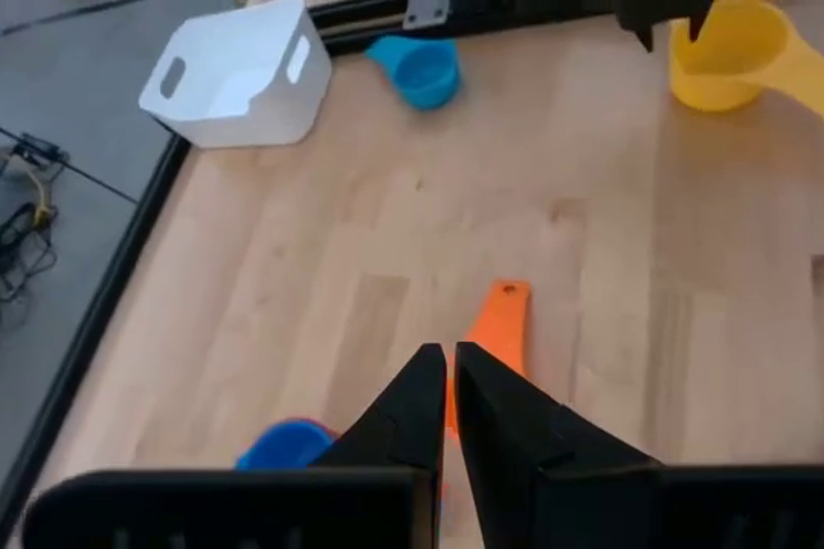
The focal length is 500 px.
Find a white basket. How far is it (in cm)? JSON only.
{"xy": [235, 77], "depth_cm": 62.7}
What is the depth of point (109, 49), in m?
2.767
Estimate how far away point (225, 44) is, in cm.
59.5
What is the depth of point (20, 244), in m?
2.282
